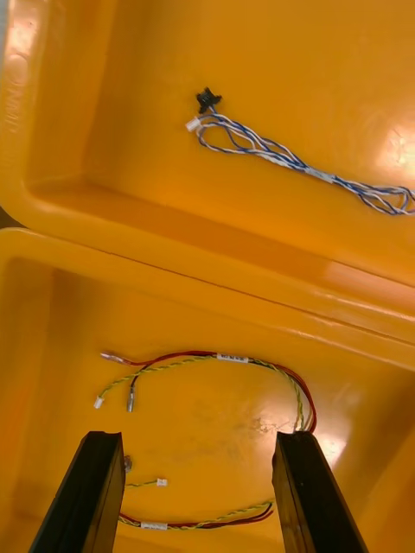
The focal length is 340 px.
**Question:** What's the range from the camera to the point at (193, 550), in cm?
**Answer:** Looks like 31.9 centimeters.

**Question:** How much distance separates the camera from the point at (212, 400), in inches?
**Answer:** Maybe 10.5 inches.

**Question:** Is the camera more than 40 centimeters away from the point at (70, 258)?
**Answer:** No

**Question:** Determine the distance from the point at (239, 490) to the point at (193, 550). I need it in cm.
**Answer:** approx 8.7 centimeters

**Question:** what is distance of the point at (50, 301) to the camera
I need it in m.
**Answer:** Close to 0.241 meters.

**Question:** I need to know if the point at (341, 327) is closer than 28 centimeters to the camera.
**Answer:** Yes

